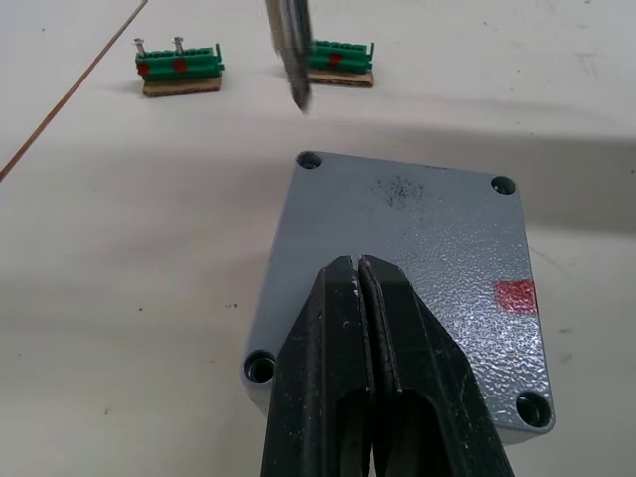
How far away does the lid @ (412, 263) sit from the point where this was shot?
about 4.1 inches

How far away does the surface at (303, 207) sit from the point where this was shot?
about 4.7 inches

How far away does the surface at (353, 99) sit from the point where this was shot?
about 8.8 inches

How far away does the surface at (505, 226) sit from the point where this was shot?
about 4.5 inches

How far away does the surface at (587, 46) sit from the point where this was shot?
about 10.6 inches

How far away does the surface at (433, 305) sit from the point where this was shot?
about 3.8 inches

